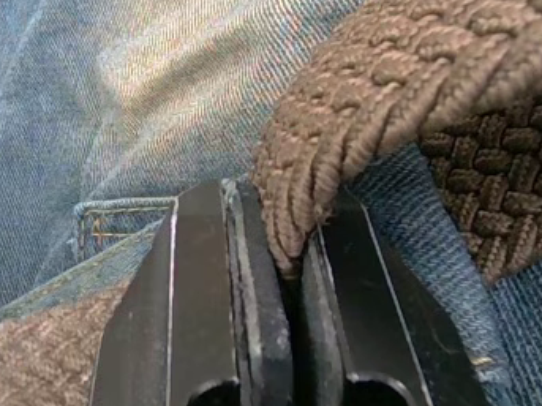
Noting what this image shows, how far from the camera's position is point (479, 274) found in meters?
0.084

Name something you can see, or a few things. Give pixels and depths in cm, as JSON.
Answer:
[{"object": "braided belt", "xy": [466, 65], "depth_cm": 6.1}]

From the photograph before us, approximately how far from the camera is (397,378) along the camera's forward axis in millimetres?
58

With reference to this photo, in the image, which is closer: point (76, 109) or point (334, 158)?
point (334, 158)

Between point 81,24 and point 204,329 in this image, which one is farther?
point 81,24

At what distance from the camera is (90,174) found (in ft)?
0.516

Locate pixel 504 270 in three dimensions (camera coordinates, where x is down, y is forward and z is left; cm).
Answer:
(0.9, 8.5, -3.1)

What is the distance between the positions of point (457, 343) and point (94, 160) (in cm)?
11.7

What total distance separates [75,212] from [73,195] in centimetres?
1.3

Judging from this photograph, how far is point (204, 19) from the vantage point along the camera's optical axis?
0.453ft

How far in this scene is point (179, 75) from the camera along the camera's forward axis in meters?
0.137

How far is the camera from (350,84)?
69 mm

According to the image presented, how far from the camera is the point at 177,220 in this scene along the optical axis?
7.4 centimetres

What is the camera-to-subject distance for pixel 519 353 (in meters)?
0.085

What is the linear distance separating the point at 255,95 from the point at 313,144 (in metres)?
0.048

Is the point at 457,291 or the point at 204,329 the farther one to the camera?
the point at 457,291

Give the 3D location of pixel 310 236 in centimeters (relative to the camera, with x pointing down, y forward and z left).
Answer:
(0.4, 7.1, -0.4)

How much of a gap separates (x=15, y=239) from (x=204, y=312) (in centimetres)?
12.8
